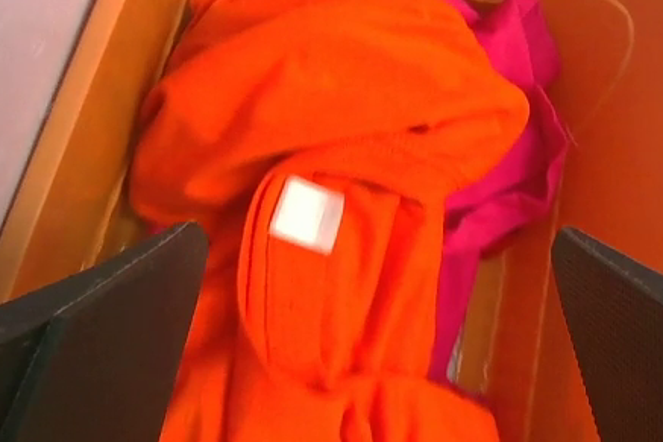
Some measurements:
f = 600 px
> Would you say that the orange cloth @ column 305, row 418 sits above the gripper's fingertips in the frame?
no
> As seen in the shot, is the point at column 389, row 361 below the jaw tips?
yes
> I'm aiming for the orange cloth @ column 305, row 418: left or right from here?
left
